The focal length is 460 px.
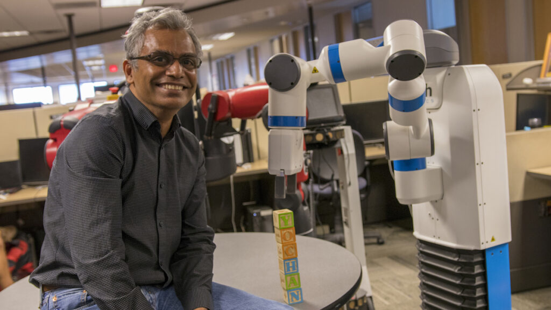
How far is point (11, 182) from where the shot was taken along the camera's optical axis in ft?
11.5

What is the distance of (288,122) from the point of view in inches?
46.7

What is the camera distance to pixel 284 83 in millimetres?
1161

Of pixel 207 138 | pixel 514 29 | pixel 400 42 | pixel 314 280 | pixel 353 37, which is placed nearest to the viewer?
pixel 400 42

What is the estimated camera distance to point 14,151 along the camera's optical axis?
3.67 m

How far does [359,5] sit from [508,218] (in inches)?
283

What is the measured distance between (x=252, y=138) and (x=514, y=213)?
2.18 m

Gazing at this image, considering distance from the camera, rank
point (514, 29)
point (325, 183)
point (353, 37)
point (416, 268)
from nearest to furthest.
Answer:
point (416, 268), point (325, 183), point (514, 29), point (353, 37)

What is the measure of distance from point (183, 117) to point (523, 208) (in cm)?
188

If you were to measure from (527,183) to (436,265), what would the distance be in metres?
1.21

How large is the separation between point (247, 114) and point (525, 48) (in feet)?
14.6

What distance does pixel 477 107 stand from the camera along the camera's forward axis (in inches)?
54.1

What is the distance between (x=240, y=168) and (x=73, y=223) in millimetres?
2493

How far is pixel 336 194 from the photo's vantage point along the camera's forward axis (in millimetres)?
3408

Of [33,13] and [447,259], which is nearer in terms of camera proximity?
[447,259]

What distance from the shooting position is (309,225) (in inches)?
85.2

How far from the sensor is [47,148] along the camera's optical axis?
2266mm

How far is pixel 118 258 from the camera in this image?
3.49 feet

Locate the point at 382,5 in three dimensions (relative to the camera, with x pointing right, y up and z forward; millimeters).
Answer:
(1686, 2357, 7238)

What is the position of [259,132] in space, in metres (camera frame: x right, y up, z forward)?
(-0.14, 0.20, 4.00)

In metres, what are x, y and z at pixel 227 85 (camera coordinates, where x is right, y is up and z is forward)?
(-1.59, 2.32, 15.30)

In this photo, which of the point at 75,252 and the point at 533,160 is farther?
the point at 533,160
